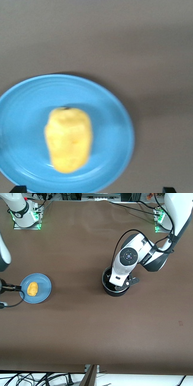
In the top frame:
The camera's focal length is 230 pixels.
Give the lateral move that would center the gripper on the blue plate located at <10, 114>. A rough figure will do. Probably 13 cm to the left.
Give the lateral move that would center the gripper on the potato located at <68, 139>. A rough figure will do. Probably 4 cm to the left.
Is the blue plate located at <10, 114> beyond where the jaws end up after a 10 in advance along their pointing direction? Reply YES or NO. NO
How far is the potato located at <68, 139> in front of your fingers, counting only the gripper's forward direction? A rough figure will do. 12 cm ahead.
